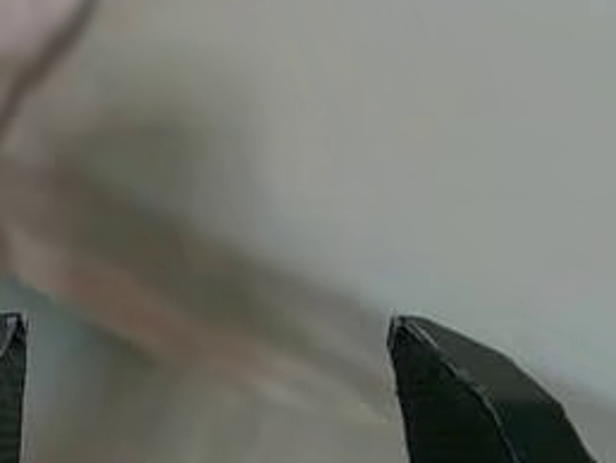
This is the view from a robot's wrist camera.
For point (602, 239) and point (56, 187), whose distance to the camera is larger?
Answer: point (56, 187)
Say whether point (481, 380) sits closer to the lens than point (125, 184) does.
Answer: yes
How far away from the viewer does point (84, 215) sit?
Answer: 0.296 metres
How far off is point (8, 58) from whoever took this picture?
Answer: 0.283 metres
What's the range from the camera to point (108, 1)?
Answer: 0.290 metres
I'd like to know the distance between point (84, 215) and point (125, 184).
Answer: 0.026 metres
